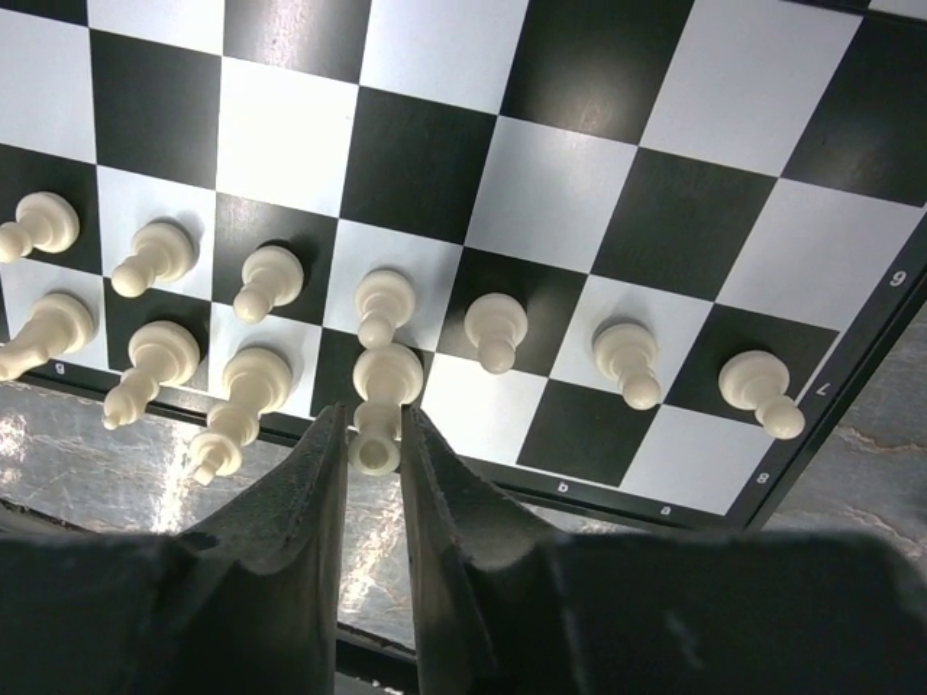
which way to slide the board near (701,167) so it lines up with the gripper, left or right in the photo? left
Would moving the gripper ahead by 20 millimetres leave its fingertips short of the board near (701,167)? yes
